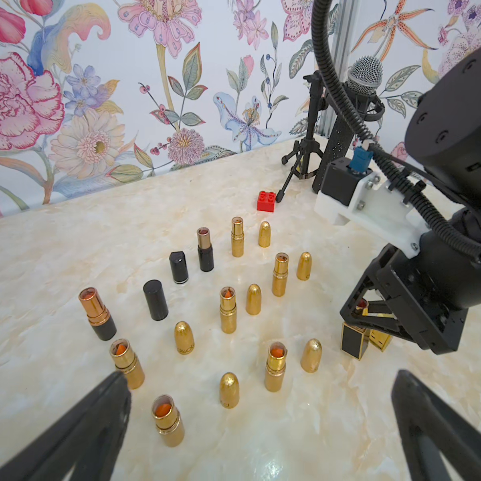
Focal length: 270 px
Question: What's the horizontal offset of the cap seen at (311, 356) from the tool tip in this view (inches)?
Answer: 2.0 inches to the right

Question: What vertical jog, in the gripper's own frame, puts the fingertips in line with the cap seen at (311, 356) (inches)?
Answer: 5.6 inches down

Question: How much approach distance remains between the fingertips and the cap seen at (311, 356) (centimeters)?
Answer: 13.1 centimeters

